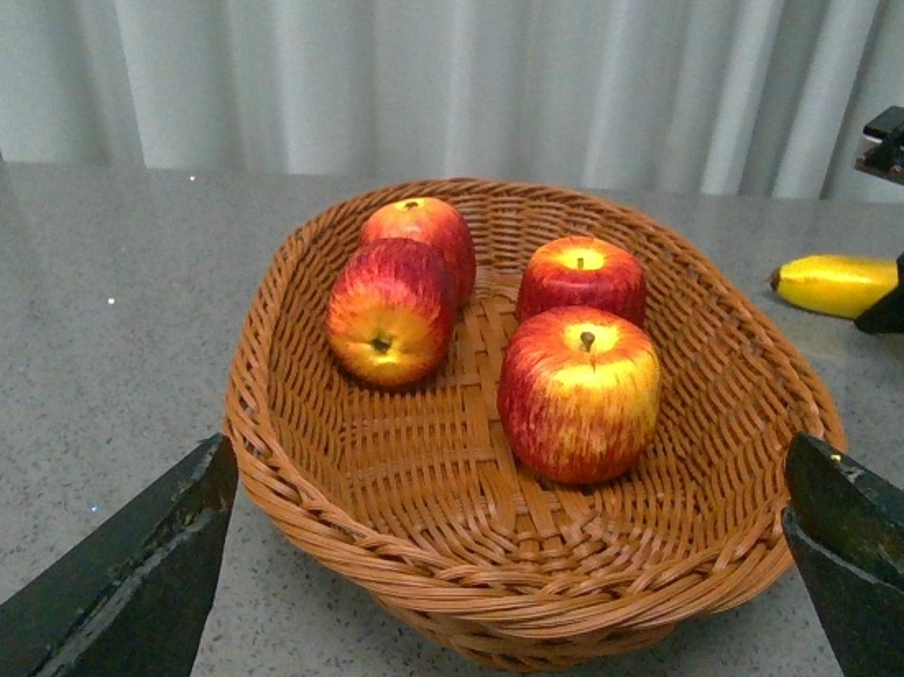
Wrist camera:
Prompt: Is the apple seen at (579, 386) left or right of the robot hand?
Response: Right

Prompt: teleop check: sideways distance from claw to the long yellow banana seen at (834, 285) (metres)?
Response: 0.261 m right

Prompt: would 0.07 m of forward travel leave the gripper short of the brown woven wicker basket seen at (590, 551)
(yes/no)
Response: Yes

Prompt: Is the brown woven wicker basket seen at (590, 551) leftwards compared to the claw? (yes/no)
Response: No

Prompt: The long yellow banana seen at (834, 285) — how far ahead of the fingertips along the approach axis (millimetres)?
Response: Around 316 mm

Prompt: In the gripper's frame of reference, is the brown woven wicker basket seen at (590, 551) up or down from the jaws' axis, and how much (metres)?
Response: 0.136 m down

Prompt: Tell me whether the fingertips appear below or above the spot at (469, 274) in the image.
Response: Below

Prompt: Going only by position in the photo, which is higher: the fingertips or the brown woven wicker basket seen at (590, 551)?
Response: The fingertips

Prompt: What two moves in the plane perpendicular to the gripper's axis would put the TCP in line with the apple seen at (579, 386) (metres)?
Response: 0.044 m right / 0.083 m down

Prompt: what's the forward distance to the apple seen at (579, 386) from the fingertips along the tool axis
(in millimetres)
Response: Around 126 mm

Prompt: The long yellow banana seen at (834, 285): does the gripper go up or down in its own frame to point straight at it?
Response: Down

